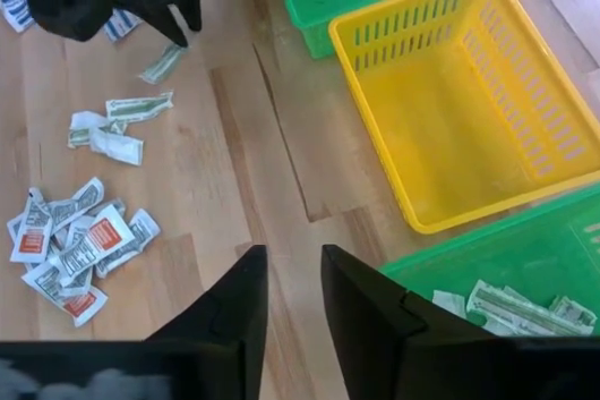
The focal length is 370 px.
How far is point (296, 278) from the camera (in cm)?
25.9
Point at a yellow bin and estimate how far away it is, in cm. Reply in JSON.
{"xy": [491, 141], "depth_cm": 25.8}
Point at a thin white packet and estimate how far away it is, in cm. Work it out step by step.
Location: (109, 236)
Edges: (56, 268), (123, 221)
Size in the image = √((123 - 56)² + (268 - 221)²) = 82 px
Physical size ≈ 6.0 cm
Distance = focal length · physical size / size in the image = 370 · 6.0 / 82 = 27.1 cm
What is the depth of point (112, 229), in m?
0.281
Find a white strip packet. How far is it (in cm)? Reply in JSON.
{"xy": [69, 209], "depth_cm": 29.6}
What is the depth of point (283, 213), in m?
0.273
